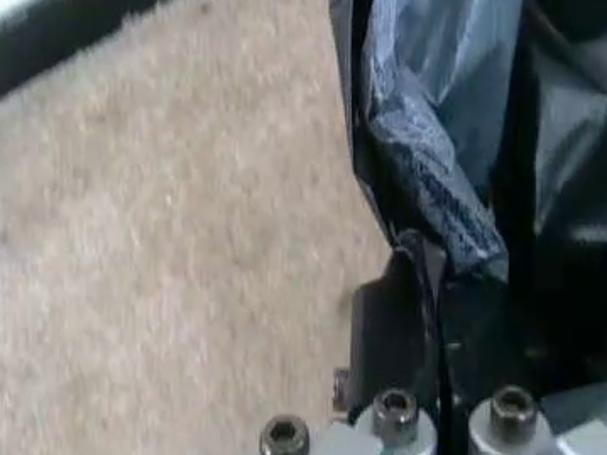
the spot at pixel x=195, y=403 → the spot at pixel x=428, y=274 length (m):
0.284
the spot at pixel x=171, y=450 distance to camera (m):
0.363
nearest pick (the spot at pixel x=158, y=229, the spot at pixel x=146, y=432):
spot at pixel x=146, y=432
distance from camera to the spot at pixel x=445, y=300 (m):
0.115
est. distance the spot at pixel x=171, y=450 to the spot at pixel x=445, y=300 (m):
0.290
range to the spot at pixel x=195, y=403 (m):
0.372
